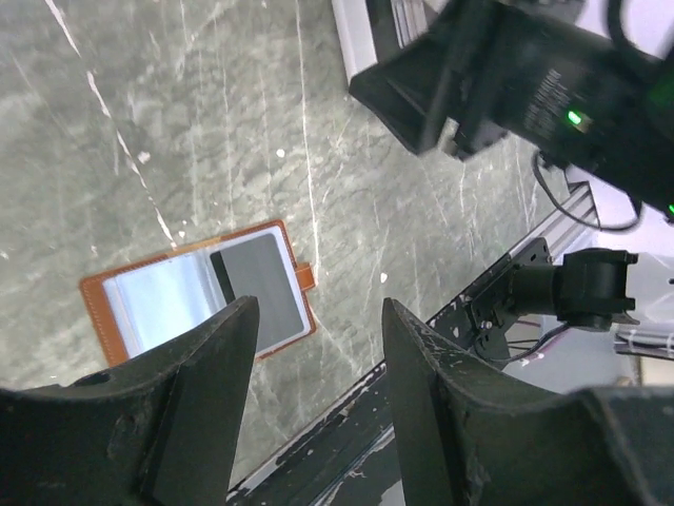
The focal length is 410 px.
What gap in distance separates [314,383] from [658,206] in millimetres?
282

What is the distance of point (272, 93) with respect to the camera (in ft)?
1.169

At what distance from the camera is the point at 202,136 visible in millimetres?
319

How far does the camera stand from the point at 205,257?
12.15 inches

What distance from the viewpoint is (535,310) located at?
0.510 m

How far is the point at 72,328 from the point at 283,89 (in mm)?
251

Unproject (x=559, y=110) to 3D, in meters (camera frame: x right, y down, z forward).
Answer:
(0.106, -0.069, 0.194)

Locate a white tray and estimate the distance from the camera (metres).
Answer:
(369, 26), 0.411 metres

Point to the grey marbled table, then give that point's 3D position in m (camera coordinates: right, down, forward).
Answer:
(211, 128), at (-0.098, -0.100, 0.323)

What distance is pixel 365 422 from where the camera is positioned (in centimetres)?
39.8

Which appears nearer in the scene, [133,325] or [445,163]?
[133,325]

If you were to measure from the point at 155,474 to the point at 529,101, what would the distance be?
214mm

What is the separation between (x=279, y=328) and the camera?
0.334m

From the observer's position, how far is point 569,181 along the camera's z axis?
0.698 meters

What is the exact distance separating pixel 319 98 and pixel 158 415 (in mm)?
355

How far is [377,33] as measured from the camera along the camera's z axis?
0.412 meters

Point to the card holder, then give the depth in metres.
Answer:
(195, 300), 0.300 metres

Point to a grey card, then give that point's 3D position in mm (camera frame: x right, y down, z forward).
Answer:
(253, 279), at (-65, 19, 324)

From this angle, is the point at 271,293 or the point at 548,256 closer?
the point at 271,293

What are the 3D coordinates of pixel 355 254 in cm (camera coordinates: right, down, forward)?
(1.9, -0.1, 40.1)

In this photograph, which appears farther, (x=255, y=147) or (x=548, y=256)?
(x=548, y=256)
